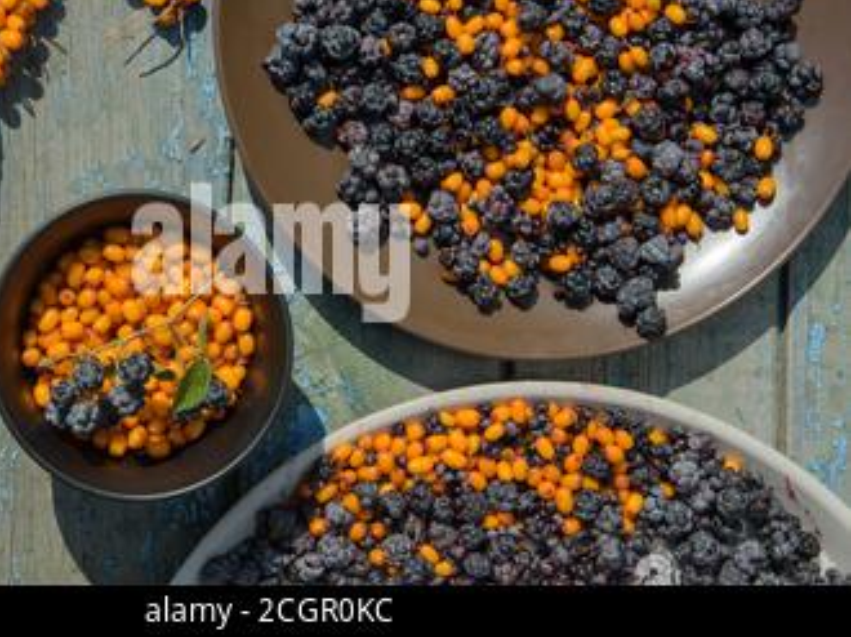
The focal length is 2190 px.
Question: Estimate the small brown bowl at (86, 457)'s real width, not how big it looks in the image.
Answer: Side to side, the width of the small brown bowl at (86, 457) is about 4.6 in.

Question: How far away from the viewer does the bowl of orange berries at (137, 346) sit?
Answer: The distance between the lens and the bowl of orange berries at (137, 346) is 33.2 in.

